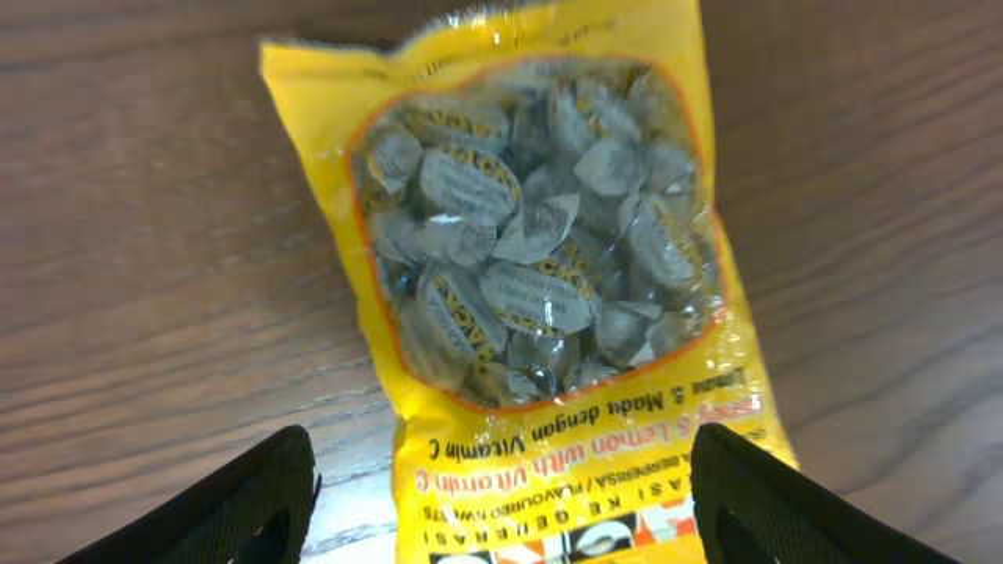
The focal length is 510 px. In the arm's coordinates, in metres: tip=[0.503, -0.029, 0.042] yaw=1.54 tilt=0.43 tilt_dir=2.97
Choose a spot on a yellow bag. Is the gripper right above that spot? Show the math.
Yellow bag: at (566, 347)
Going straight down, the gripper lands at: (490, 429)
Error right in the image ≈ 0.017 m
Error up in the image ≈ 0.019 m
Image right, in the arm's axes = (cos(yaw), sin(yaw)) = (cos(1.54), sin(1.54)) = (0.031, 1.000)
Image up, in the arm's axes = (-sin(yaw), cos(yaw)) = (-1.000, 0.031)
Move = error right * image right + error up * image up = 0.017 * (0.031, 1.000) + 0.019 * (-1.000, 0.031) = (-0.018, 0.018) m
Goal = tip + move = (0.503, -0.029) + (-0.018, 0.018) = (0.485, -0.011) m
Distance to move = sqrt((-0.018)^2 + 0.018^2) = 0.025 m
Lined up (within 0.02 m)? 0.025 >= 0.02, so no
